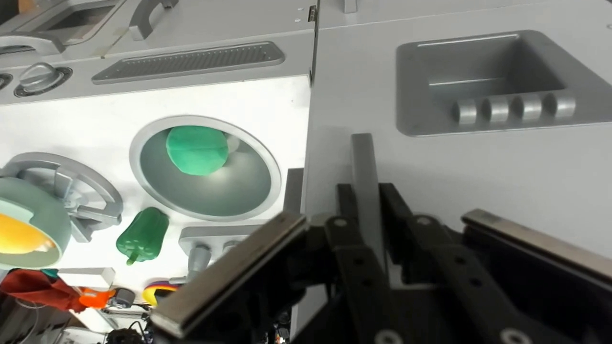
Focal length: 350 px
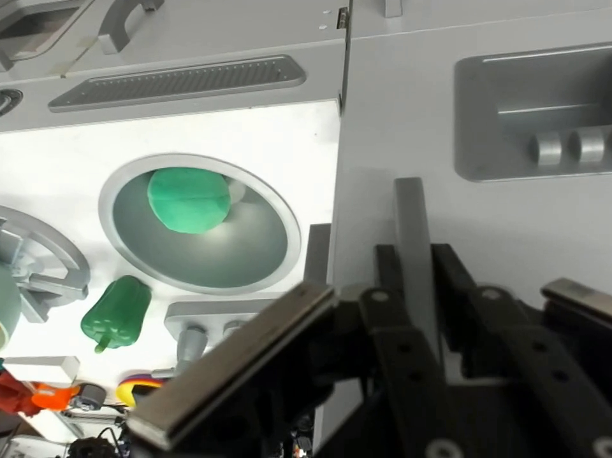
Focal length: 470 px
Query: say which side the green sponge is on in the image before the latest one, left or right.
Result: Left.
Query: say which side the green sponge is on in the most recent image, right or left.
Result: Left.
